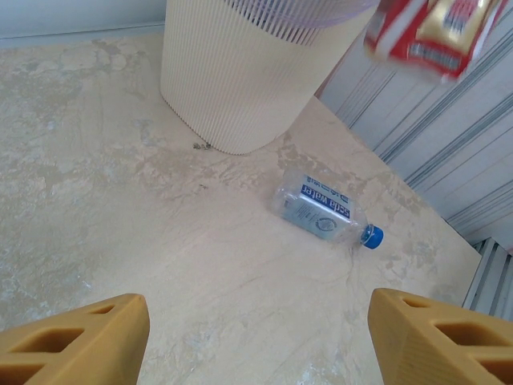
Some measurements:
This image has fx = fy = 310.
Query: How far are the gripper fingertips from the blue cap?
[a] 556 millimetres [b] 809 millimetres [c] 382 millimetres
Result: c
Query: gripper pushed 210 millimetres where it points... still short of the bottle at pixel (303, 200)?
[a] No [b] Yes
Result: b
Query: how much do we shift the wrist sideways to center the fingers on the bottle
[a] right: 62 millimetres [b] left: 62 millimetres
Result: a
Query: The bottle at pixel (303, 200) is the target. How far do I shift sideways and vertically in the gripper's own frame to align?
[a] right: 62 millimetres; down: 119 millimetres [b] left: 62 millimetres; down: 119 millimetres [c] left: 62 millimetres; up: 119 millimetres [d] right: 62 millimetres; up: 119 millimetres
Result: a
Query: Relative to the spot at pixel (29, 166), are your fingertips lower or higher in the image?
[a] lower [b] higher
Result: a
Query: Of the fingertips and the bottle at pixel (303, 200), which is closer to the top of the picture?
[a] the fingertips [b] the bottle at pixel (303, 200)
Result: b
